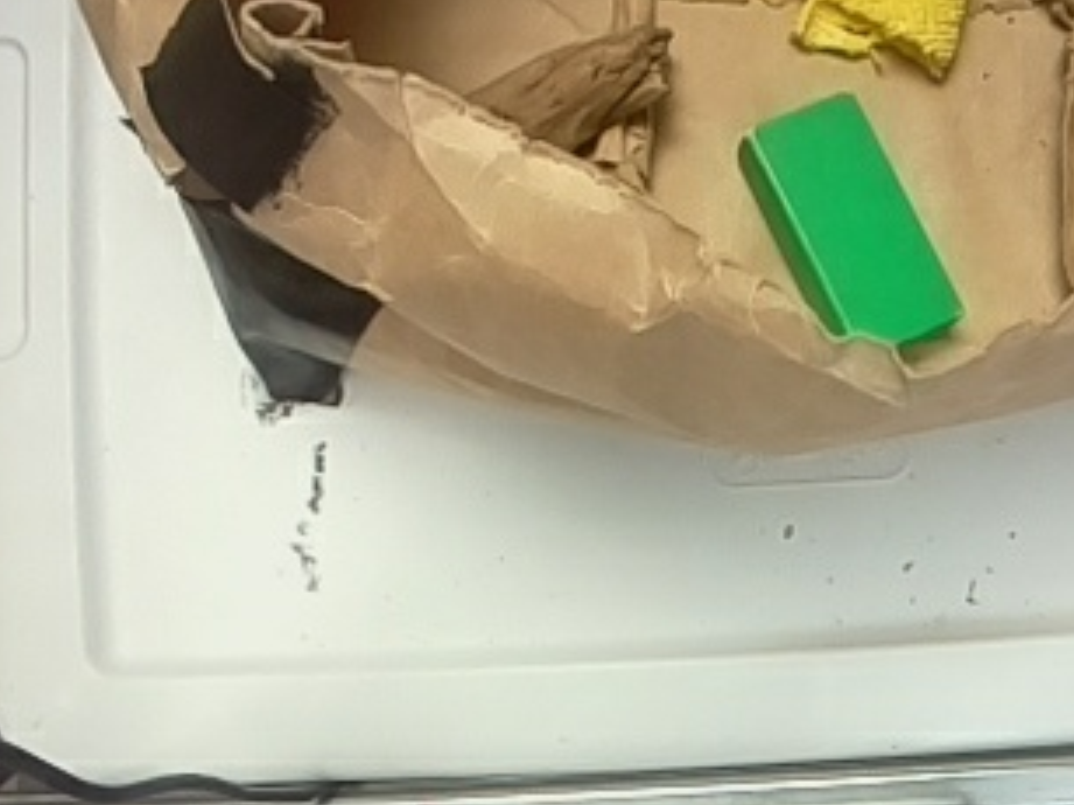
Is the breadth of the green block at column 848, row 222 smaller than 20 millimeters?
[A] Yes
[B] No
[B] No

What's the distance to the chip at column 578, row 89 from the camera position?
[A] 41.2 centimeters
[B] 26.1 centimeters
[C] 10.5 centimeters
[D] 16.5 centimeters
[B] 26.1 centimeters

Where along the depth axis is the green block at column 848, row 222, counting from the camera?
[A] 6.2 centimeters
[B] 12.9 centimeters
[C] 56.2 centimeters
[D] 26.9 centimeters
[D] 26.9 centimeters

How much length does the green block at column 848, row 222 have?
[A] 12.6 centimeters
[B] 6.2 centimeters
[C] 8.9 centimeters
[B] 6.2 centimeters

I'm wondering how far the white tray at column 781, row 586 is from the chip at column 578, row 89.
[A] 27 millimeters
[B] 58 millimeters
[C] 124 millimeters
[C] 124 millimeters

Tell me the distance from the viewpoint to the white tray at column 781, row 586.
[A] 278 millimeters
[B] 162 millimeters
[A] 278 millimeters

